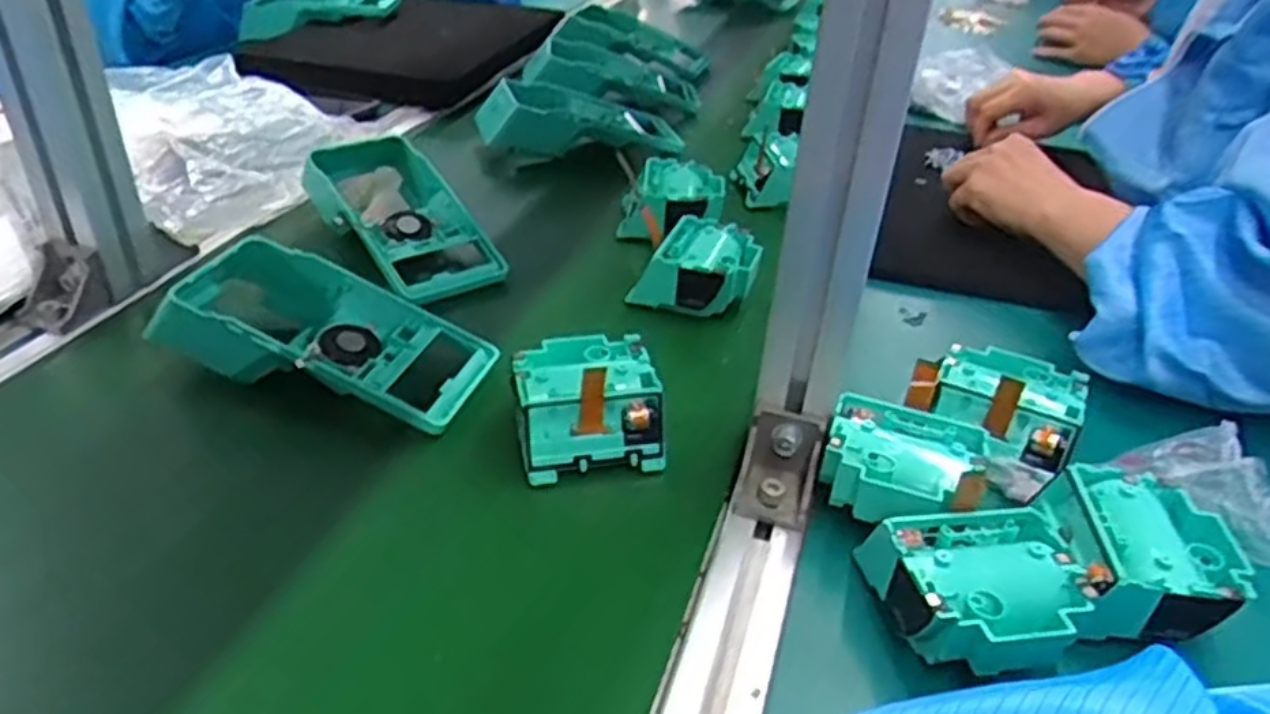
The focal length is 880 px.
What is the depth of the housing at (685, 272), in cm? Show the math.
Opposite edges: (625, 300), (762, 247)
True size ≈ 10.3 cm
Size in the image = √((762 − 625)² + (300 − 247)²) = 147 px
Depth = focal length × true size / size in the image = 880 × 10.3 / 147 = 61.7 cm
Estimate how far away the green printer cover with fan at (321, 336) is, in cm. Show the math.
Opposite edges: (185, 277), (460, 411)
True size ≈ 17.8 cm
Size in the image = √((460 − 185)² + (411 − 277)²) = 306 px
Depth = focal length × true size / size in the image = 880 × 17.8 / 306 = 51.2 cm
